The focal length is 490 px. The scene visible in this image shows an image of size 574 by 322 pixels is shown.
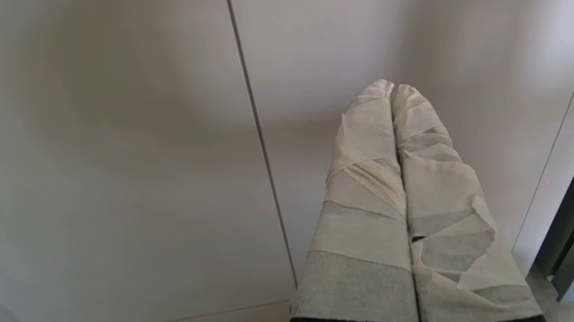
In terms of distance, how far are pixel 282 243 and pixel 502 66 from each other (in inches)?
18.78

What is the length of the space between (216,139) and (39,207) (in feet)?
0.87

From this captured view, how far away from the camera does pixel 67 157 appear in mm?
645

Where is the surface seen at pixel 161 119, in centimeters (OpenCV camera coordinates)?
(-15.1, -5.2, 61.7)

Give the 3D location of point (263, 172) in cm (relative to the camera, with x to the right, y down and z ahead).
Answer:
(-3.2, 1.5, 72.0)

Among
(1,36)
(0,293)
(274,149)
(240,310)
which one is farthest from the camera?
(240,310)

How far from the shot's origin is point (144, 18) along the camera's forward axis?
510 mm

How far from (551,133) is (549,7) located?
0.26 m

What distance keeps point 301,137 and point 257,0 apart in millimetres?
220

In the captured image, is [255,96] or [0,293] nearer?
[255,96]

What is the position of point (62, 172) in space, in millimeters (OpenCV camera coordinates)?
(-284, 13, 665)

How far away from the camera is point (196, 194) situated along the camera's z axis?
739mm

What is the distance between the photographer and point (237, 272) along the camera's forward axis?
92.7 centimetres

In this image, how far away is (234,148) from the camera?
2.212 feet

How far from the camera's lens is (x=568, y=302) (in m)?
1.07

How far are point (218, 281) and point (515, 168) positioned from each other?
574 millimetres

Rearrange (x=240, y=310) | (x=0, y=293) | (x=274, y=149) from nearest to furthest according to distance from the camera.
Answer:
1. (x=274, y=149)
2. (x=0, y=293)
3. (x=240, y=310)

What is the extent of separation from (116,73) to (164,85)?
0.05 metres

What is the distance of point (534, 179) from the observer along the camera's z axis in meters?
0.82

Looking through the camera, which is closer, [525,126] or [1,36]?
[1,36]

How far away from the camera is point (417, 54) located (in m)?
0.58

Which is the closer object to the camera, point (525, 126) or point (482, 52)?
point (482, 52)

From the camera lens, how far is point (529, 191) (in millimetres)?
850
